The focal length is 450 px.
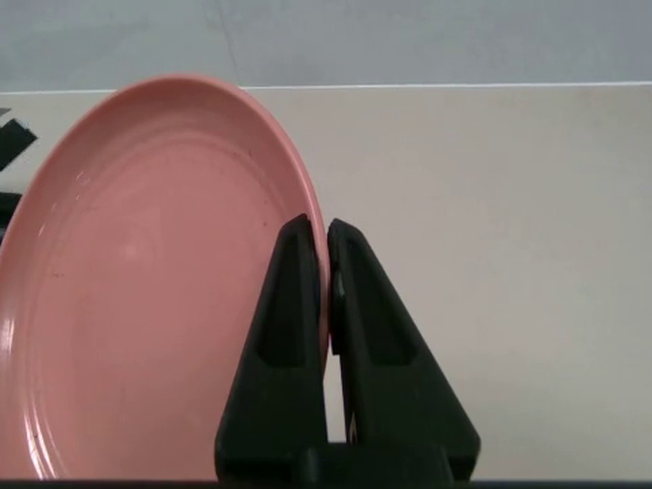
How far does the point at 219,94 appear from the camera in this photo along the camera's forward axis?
0.14 metres

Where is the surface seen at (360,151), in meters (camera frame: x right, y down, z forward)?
(0.043, -0.121, 0.581)

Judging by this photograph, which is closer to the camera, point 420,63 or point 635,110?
point 635,110

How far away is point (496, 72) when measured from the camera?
2.106ft

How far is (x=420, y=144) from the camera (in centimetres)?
56.8

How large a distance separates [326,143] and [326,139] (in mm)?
12

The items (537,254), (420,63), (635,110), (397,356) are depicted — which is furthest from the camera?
(420,63)

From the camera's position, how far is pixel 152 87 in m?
0.15

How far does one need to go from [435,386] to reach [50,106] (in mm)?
1147

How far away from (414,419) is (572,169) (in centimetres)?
49.1

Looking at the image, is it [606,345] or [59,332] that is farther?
[606,345]

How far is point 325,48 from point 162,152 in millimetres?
614

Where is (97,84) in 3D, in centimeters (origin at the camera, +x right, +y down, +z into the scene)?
(-52.3, -36.4, 96.7)

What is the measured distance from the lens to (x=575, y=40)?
58.2 cm

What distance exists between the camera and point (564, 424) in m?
0.29

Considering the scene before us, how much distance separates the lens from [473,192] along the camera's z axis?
0.48 metres

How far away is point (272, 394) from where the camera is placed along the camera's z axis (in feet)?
0.24

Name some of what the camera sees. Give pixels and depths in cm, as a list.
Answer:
- plate (144, 273): 16.3 cm
